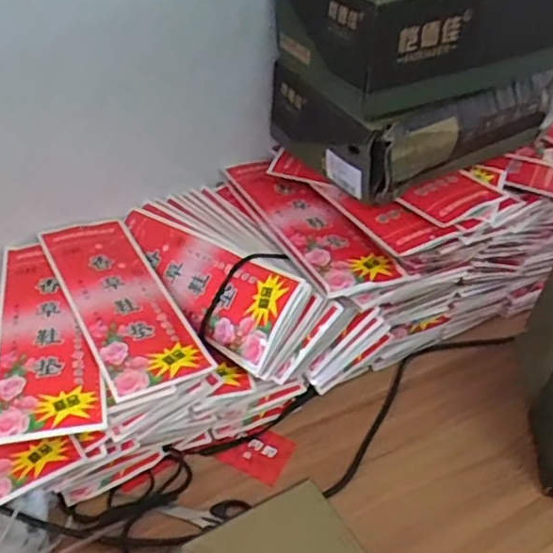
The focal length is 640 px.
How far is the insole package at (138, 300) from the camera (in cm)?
77.8
